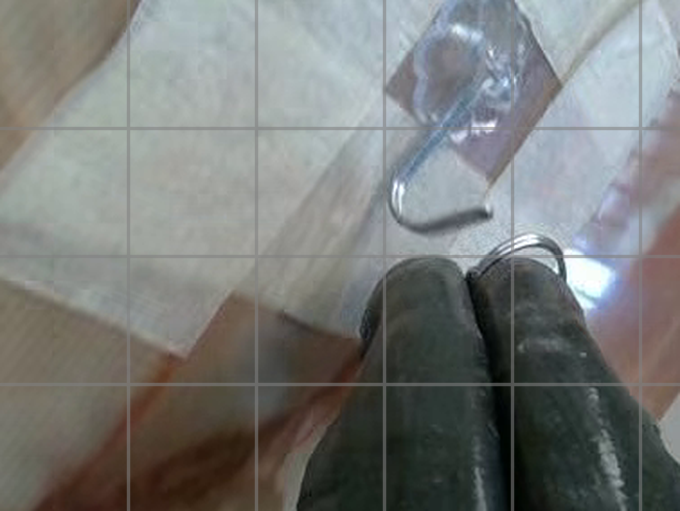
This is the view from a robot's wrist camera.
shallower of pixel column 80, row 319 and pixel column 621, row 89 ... pixel column 80, row 319
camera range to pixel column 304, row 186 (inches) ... 3.7
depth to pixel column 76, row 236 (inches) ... 3.1
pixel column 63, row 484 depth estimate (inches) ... 3.7
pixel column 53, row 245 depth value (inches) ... 3.1
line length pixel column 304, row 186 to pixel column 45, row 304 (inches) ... 1.3
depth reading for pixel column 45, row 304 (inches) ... 3.2
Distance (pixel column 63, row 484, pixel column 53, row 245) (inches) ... 1.3
